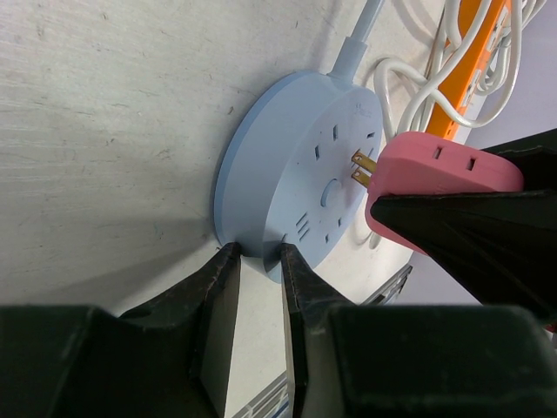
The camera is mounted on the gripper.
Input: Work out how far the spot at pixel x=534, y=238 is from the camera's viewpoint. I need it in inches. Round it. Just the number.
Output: 5
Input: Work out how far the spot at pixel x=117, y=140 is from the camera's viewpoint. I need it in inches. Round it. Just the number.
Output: 4
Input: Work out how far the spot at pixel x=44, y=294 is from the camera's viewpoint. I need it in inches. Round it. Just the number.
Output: 4
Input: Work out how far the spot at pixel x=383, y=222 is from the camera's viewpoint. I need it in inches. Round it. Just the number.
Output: 6
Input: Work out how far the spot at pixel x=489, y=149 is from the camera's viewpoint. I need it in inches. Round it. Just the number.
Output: 6
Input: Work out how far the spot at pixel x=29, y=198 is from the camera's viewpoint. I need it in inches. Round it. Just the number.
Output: 3
